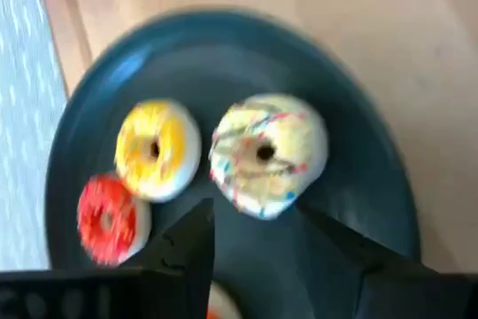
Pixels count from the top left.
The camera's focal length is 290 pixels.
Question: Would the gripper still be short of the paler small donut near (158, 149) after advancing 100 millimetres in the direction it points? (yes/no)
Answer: no

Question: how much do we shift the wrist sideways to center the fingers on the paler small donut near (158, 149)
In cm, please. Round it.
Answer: left by 5 centimetres

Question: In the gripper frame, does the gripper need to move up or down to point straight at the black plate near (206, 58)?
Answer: up

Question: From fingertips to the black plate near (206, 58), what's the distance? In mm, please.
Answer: 97 millimetres

